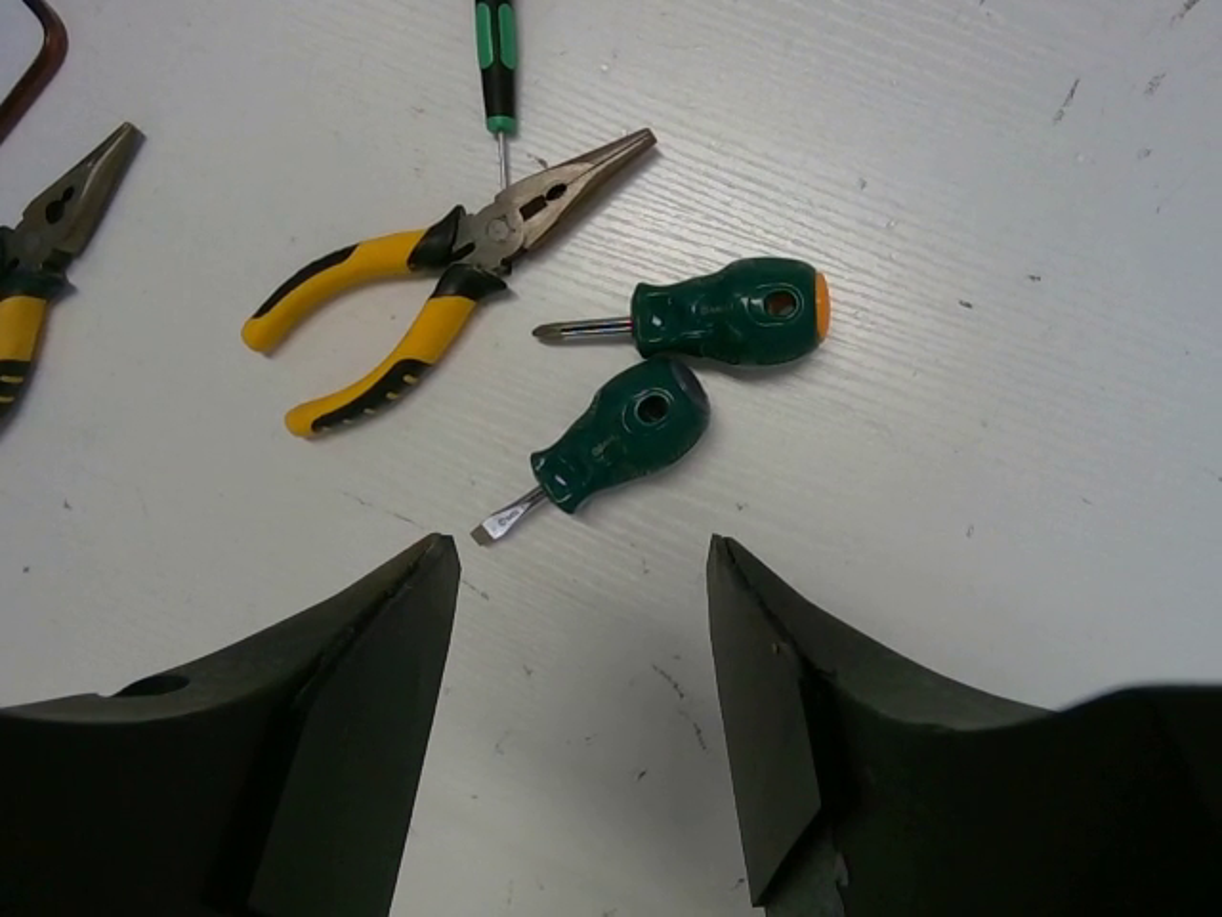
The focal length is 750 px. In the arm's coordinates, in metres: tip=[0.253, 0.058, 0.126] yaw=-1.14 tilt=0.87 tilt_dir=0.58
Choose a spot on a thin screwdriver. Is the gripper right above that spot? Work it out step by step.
Thin screwdriver: pixel (493, 46)
Spot straight below the gripper: (651, 508)
Error right in the picture ≈ -0.053 m
Error up in the picture ≈ 0.158 m
Picture right, in the arm's axes = (cos(yaw), sin(yaw)) = (cos(-1.14), sin(-1.14)) = (0.418, -0.909)
Picture up, in the arm's axes = (-sin(yaw), cos(yaw)) = (0.909, 0.418)
Move = error right * picture right + error up * picture up = -0.053 * (0.418, -0.909) + 0.158 * (0.909, 0.418) = (0.121, 0.114) m
Goal = tip + move = (0.253, 0.058) + (0.121, 0.114) = (0.374, 0.172) m
Length of the move = sqrt(0.121^2 + 0.114^2) = 0.166 m
Lined up (within 0.02 m)? 0.166 >= 0.02, so no
